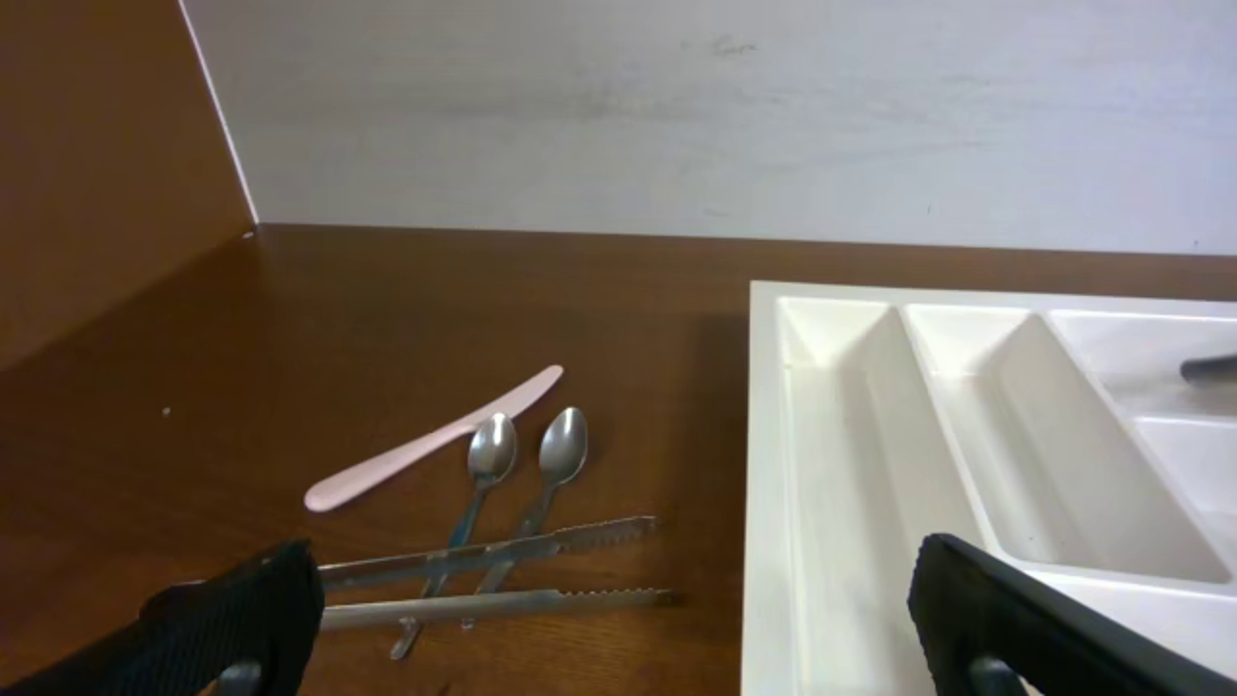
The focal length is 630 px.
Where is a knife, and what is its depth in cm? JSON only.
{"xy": [337, 490], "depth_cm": 34.5}
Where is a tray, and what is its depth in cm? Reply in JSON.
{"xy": [986, 416], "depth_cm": 38.1}
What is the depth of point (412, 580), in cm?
29.4
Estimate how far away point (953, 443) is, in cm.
28.9
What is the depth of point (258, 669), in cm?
8.2
